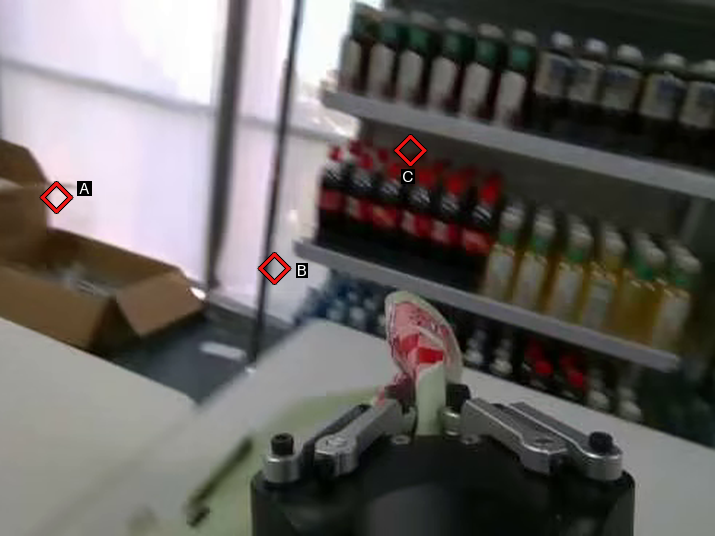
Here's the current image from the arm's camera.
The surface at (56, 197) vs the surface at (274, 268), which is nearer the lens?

Weighing the surface at (56, 197) against the surface at (274, 268) for camera distance, the nearer is the surface at (274, 268).

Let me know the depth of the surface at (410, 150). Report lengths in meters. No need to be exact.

From where the picture was taken, the surface at (410, 150) is about 1.4 m away.

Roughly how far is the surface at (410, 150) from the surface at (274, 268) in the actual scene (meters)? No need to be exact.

The Euclidean distance from the surface at (410, 150) to the surface at (274, 268) measures 0.8 m.

